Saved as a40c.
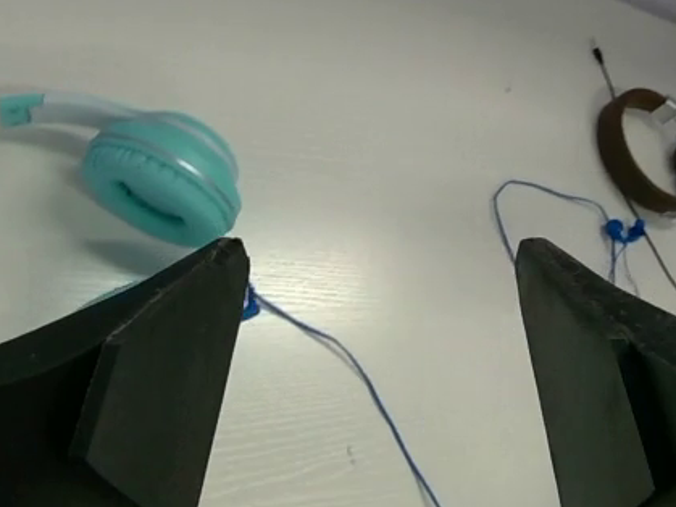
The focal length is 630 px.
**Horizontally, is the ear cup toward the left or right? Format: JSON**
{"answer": "left"}

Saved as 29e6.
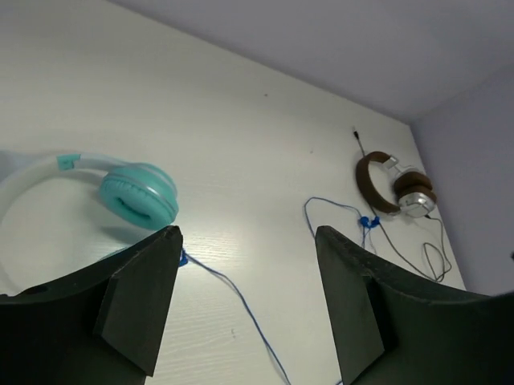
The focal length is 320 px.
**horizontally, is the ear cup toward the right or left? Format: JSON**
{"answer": "left"}

